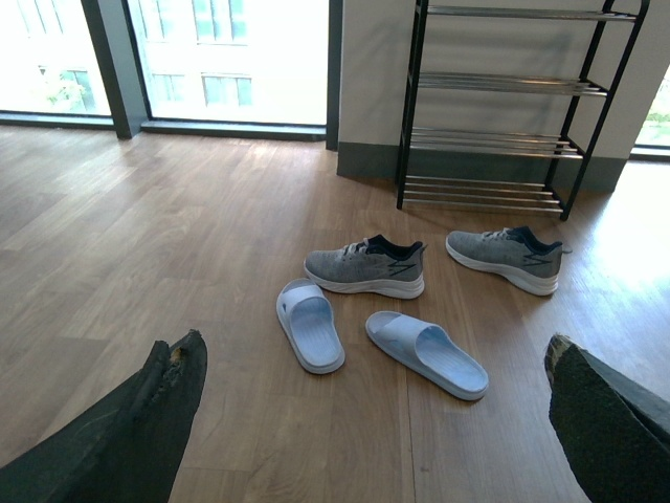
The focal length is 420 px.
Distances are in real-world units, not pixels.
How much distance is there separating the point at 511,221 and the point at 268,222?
0.685 m

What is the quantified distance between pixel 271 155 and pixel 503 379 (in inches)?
48.88

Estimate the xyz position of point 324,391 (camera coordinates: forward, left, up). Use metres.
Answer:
(0.694, 0.019, -0.223)

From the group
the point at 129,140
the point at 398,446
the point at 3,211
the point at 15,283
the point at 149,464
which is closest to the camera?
the point at 149,464

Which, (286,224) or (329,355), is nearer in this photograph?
(329,355)

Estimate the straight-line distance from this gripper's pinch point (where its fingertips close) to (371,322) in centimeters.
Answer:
70.9

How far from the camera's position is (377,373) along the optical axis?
728mm

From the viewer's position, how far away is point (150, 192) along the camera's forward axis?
4.358ft

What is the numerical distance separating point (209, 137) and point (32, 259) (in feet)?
3.403

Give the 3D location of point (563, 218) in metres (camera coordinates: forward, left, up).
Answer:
(1.202, -0.661, 0.112)

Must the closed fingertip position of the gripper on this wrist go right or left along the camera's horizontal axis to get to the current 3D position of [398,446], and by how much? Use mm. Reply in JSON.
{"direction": "right", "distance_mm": 84}

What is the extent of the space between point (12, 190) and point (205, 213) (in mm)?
687

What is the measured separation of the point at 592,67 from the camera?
3.833ft

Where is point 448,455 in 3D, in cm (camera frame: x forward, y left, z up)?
(60.5, -16.5, -28.8)

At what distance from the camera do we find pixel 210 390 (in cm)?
68.5

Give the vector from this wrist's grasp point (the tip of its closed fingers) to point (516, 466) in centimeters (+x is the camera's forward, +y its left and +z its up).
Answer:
(48.8, -24.9, -27.7)

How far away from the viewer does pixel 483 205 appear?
1267mm

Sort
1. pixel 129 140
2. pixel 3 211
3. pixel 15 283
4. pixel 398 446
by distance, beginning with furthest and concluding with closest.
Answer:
1. pixel 129 140
2. pixel 3 211
3. pixel 15 283
4. pixel 398 446

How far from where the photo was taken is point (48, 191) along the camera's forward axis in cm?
133.7

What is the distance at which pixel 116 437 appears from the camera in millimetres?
66

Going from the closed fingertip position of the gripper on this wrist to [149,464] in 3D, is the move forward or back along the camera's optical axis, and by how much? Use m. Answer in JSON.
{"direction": "back", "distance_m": 0.026}

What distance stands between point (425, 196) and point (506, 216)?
25.3 cm

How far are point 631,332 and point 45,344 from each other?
3.616 ft

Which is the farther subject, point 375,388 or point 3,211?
point 3,211

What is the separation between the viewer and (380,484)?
56.7 cm

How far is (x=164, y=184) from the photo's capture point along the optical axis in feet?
4.530

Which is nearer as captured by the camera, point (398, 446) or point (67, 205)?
point (398, 446)
